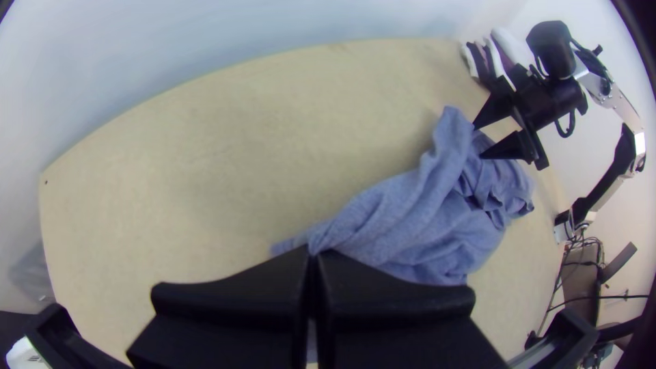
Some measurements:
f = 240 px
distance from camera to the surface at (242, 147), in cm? around 27.3 cm
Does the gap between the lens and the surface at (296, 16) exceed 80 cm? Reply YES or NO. NO
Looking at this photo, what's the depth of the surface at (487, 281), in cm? around 27.1 cm
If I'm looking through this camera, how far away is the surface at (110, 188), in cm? around 21.5 cm
